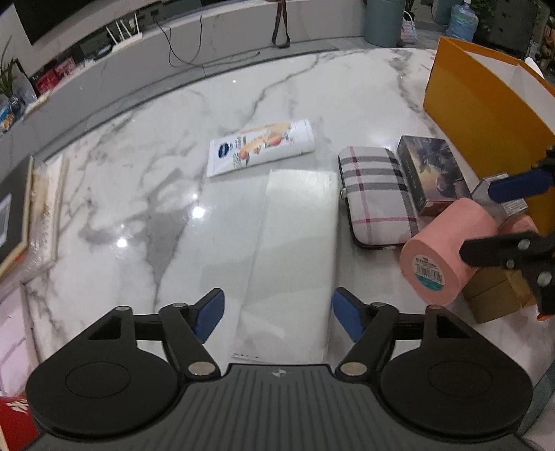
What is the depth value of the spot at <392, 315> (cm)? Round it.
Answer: 9 centimetres
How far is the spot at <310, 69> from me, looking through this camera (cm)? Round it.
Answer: 35 centimetres
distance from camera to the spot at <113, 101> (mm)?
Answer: 1185 millimetres
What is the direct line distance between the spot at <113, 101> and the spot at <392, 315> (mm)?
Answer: 1711 millimetres
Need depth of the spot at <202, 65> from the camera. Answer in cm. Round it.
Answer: 124 centimetres
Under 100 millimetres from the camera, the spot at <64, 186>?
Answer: no
